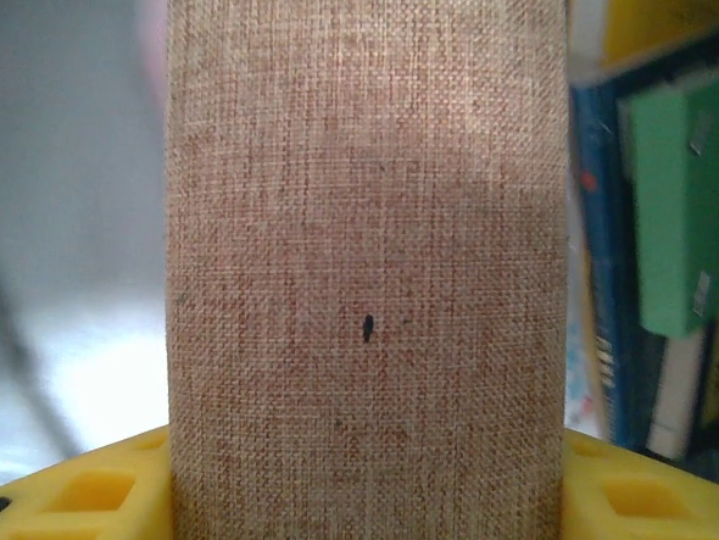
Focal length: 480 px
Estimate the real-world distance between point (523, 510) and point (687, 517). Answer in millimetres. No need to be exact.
21 mm
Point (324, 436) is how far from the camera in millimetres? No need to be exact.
61 mm
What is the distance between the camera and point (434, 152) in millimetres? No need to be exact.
60 mm
